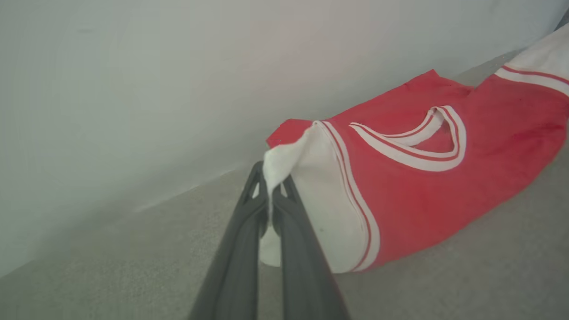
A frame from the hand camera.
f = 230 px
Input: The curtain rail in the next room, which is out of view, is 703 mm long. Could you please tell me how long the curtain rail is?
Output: 703 mm
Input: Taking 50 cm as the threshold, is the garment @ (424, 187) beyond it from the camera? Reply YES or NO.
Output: NO
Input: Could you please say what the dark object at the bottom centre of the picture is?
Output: The gripper's fingers
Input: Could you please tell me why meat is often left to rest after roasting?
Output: Resting helps the meat keep its juices when it is cut.
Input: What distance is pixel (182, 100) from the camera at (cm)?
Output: 36.4 cm
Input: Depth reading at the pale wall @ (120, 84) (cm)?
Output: 31.6 cm
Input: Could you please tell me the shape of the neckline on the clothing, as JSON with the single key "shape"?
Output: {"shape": "V-shaped"}
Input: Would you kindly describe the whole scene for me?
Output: A red and white piece of clothing with striped trim is spread out on a grey surface, next to a plain pale wall. Dark gripper fingers reach up from the bottom of the view and meet the white sleeve at the left. The picture looks slightly hazy.
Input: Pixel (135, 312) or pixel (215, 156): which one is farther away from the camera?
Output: Pixel (215, 156)
